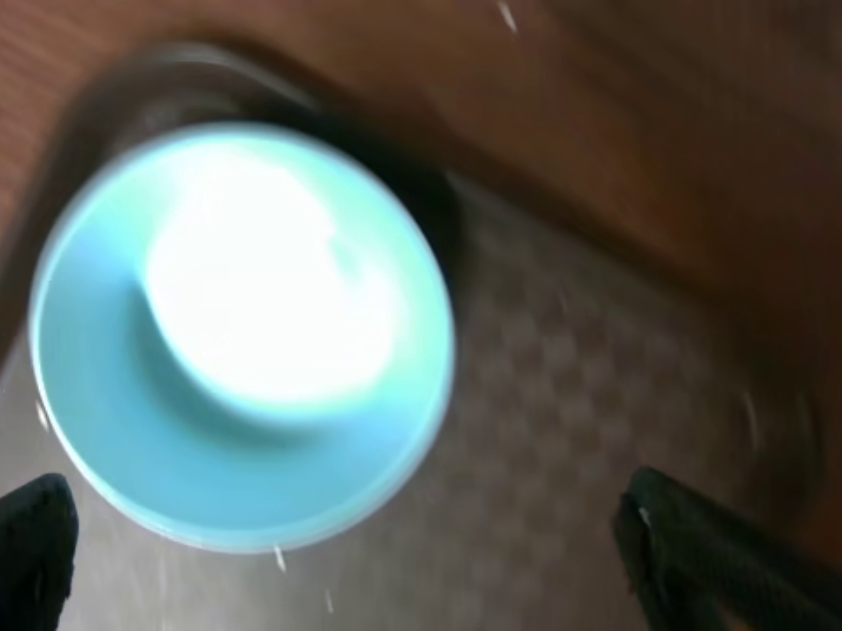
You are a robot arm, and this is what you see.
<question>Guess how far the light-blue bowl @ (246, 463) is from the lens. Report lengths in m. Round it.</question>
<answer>0.20 m</answer>
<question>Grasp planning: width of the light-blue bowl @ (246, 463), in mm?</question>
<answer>120 mm</answer>
